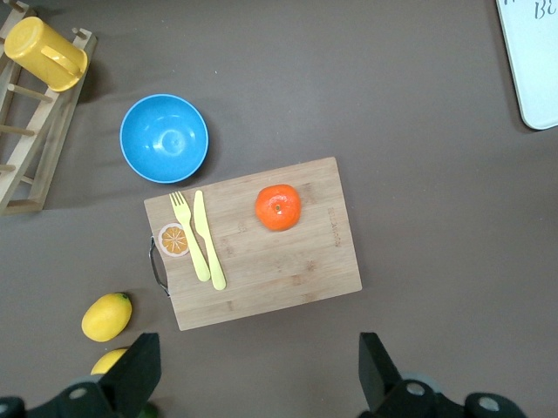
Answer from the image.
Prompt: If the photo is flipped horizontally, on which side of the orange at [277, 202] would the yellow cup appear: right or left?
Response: Right

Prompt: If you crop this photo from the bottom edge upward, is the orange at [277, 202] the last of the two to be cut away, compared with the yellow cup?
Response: No

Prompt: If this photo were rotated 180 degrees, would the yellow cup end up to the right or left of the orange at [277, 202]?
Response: Right

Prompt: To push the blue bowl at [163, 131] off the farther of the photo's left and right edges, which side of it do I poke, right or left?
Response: Left

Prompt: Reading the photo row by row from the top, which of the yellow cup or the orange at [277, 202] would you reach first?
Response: The yellow cup

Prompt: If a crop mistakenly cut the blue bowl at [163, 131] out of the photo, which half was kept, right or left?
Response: Right

